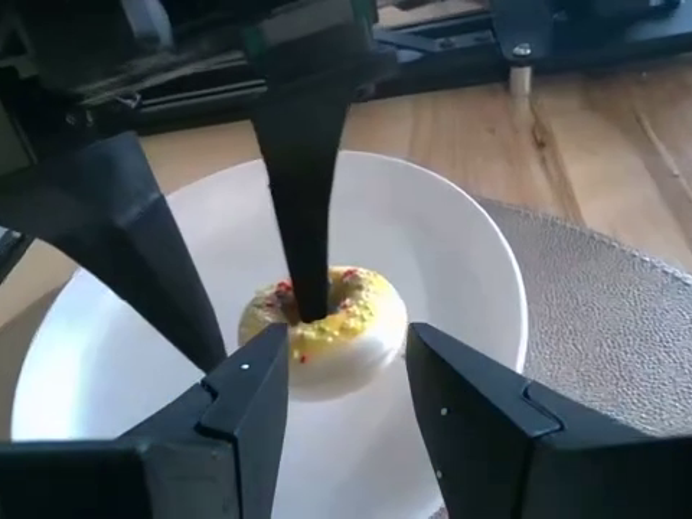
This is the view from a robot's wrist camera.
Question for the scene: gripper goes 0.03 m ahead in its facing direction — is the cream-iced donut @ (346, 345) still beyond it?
no

